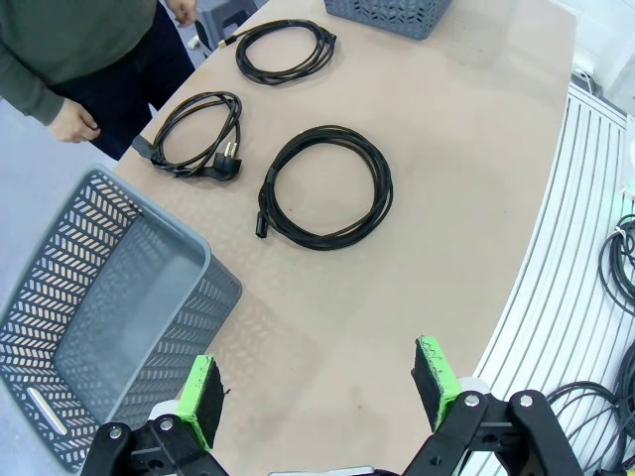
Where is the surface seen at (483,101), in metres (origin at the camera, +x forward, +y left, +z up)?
(0.478, -0.245, 0.237)

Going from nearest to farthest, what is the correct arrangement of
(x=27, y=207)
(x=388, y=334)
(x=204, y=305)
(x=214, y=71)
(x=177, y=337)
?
(x=177, y=337)
(x=204, y=305)
(x=388, y=334)
(x=214, y=71)
(x=27, y=207)

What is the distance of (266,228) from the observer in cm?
43.6

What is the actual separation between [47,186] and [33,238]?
0.975ft

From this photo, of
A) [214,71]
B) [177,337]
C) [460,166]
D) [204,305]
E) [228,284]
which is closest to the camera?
[177,337]

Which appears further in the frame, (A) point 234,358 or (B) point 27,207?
(B) point 27,207

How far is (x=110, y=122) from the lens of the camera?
2.287 ft

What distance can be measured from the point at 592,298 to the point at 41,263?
85.2 centimetres

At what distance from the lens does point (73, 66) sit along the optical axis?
0.50 meters

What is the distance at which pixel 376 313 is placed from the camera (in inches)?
15.79

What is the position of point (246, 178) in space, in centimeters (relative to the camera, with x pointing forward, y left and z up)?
(46.7, 10.4, 10.3)

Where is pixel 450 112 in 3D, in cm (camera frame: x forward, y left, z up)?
(47.5, -18.6, 21.0)

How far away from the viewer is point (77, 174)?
4.960 ft

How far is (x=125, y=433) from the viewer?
0.09 metres

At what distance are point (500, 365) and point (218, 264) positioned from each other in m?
0.45

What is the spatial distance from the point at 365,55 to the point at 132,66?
532 mm

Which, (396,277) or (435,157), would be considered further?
(435,157)

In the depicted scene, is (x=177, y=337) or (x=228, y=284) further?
(x=228, y=284)

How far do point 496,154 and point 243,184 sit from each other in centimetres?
35.3

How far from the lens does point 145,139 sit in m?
0.47

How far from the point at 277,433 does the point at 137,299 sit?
24.9 cm

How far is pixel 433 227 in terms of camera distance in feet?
1.40

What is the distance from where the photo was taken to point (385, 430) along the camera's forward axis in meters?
0.36
